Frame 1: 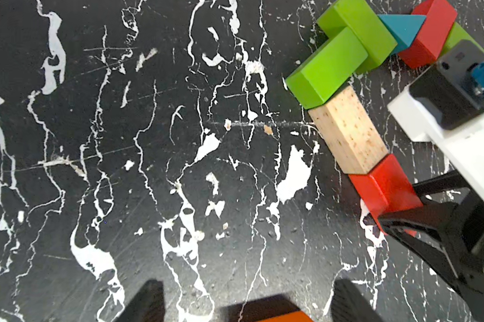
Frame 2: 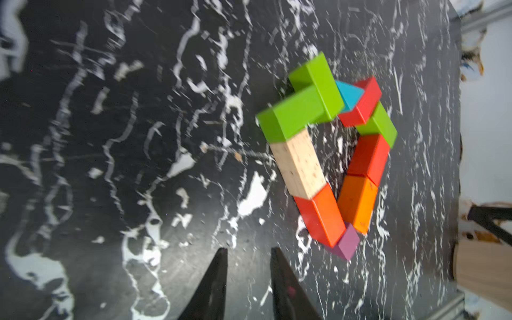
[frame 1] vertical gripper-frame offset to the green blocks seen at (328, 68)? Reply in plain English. Target offset 1.6 cm up.
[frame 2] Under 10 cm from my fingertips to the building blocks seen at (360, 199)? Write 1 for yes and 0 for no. 0
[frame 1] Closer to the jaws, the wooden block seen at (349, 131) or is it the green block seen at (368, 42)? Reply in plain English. Closest is the wooden block.
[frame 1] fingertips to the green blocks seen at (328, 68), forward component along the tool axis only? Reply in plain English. Around 16.5 cm forward.
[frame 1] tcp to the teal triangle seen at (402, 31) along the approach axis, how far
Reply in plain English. Something like 20.6 cm.
